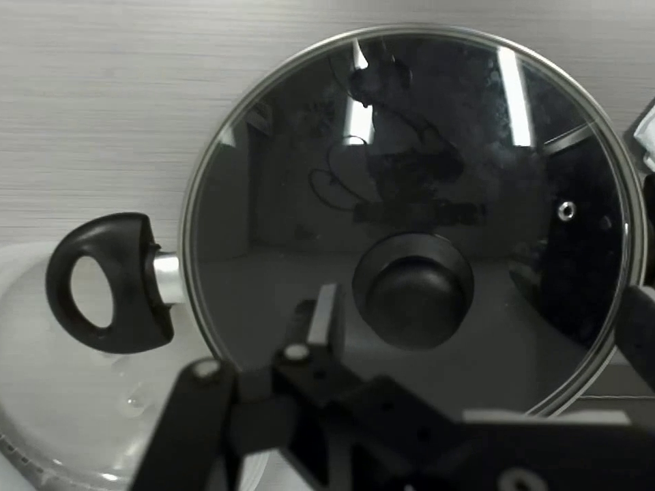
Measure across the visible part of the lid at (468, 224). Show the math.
True span ~ 22.8 cm
Endpoints: (201, 164), (641, 263)
Span in the image = sqrt((641 - 201)**2 + (263 - 164)**2) = 451 px
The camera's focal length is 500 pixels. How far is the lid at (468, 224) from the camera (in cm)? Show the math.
Distance from the camera = focal length * true span / span in the image = 500 * 22.8 / 451 = 25.3 cm
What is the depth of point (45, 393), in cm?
41.9
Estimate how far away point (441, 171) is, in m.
0.242
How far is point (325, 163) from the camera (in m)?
0.249
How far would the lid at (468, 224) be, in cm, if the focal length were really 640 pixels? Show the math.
Distance from the camera = focal length * true span / span in the image = 640 * 22.8 / 451 = 32.4 cm
